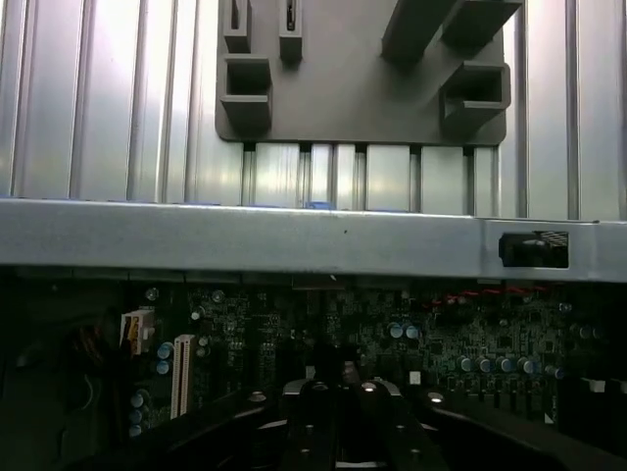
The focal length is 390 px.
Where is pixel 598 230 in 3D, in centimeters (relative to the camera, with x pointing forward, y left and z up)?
(10.5, -7.9, 0.3)

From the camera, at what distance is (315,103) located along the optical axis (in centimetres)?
27.4

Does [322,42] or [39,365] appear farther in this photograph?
[322,42]

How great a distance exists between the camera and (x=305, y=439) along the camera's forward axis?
0.268 feet

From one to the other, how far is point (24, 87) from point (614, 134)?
0.431m

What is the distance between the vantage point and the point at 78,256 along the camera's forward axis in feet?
0.322

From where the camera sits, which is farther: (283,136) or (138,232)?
(283,136)

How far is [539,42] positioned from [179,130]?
0.277 m

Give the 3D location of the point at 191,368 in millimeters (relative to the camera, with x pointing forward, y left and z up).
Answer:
(235, 74, -78)

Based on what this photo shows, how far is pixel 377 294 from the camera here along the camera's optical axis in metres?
0.251

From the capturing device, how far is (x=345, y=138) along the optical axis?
27.3 centimetres

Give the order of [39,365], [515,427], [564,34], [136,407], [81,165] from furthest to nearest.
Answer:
[564,34]
[81,165]
[136,407]
[39,365]
[515,427]

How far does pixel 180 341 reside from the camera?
231mm

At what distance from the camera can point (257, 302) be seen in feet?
0.812

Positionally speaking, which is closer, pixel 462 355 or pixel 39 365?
pixel 39 365

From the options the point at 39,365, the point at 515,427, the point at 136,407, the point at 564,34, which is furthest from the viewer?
the point at 564,34

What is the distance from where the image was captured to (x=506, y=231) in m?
0.104

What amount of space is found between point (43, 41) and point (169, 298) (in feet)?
0.684

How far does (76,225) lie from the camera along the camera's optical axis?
98 mm

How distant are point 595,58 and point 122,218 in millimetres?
353

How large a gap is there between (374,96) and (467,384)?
206 millimetres

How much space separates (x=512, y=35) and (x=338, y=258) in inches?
11.35

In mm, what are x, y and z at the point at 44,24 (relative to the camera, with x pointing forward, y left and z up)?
(275, 193, 156)
